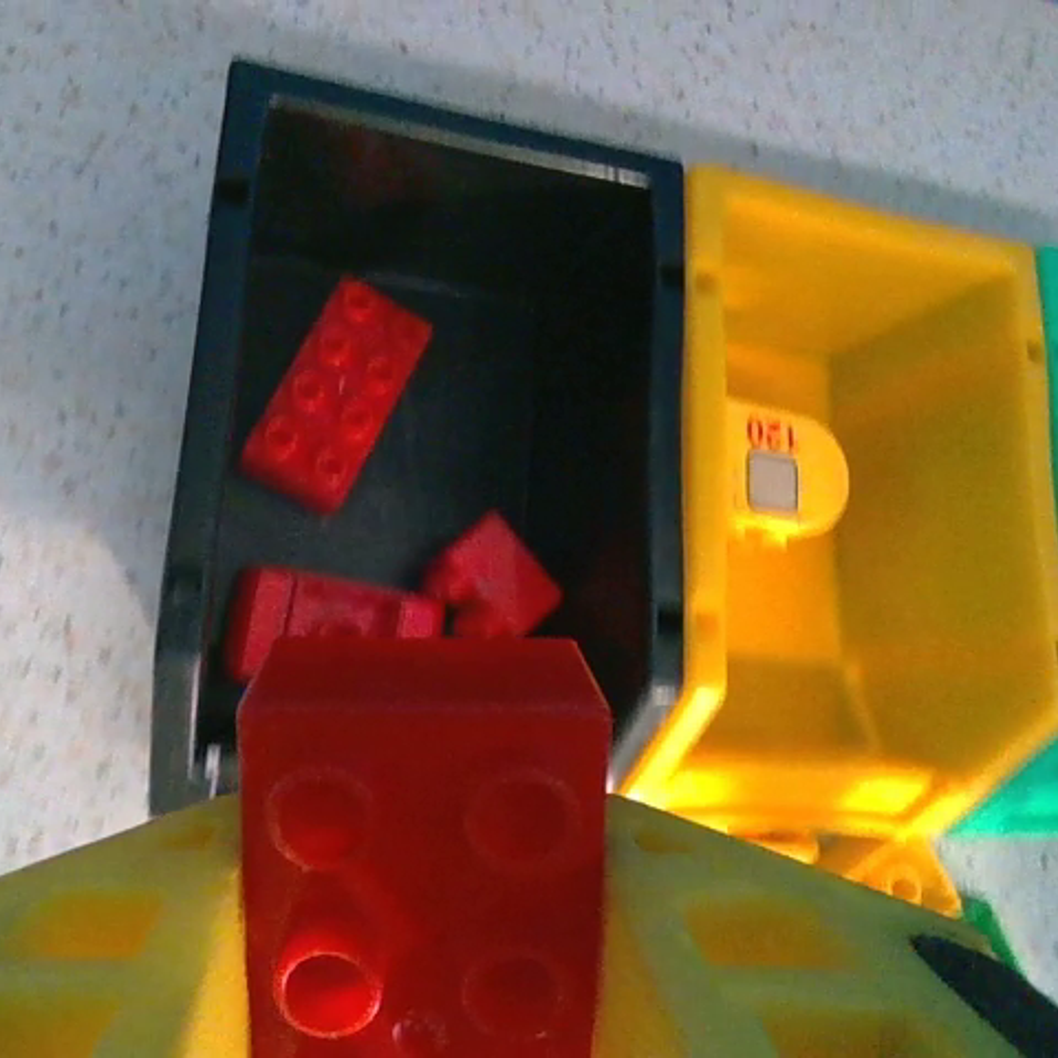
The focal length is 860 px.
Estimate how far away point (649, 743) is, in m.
0.216
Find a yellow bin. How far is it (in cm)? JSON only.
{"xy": [878, 618], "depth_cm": 29.0}
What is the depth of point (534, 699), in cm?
7.4
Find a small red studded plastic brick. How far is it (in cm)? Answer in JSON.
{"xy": [314, 435], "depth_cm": 24.4}
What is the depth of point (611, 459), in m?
0.229
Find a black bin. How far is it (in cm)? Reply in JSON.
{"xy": [534, 243], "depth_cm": 25.5}
